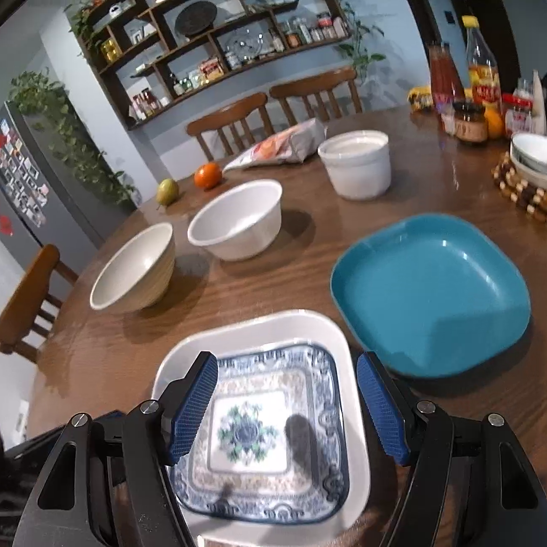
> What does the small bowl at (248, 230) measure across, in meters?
0.09
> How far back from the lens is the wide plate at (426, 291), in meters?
0.17
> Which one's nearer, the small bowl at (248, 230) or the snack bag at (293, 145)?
small bowl
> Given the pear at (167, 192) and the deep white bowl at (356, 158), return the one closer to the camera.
deep white bowl
